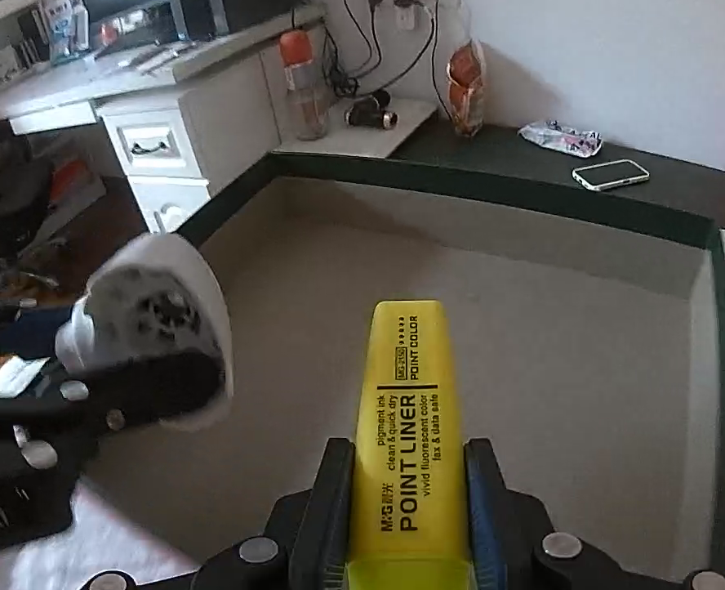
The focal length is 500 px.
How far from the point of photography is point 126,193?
2.123 metres

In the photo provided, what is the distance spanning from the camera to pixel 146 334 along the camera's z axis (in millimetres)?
139

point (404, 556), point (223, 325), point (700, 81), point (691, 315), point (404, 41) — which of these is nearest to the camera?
point (404, 556)

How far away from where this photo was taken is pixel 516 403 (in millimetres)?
211

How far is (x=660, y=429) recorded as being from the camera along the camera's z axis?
0.185m

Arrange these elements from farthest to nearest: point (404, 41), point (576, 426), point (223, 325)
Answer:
point (404, 41)
point (576, 426)
point (223, 325)

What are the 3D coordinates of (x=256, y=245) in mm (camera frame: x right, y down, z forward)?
(-69, -32, 322)

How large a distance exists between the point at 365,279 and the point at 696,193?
91.6cm

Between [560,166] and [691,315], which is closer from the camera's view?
[691,315]

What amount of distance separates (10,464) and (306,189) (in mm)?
270

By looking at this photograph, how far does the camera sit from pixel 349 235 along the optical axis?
0.323 metres

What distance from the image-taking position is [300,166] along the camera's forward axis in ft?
1.034

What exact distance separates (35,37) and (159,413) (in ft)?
7.900

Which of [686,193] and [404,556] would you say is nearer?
[404,556]

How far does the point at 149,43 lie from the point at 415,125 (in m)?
0.753

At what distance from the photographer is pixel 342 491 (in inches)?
3.61

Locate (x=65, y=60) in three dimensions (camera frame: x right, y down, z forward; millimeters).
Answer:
(-1186, -935, 1586)

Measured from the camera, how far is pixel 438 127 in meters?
1.176

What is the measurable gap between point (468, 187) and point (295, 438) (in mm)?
162

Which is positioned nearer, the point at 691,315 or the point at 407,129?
the point at 691,315

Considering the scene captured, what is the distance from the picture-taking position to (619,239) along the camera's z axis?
0.799 feet

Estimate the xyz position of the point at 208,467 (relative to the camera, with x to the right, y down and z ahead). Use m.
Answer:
(-0.069, 0.074, 0.206)

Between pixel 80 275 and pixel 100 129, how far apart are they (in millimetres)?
741
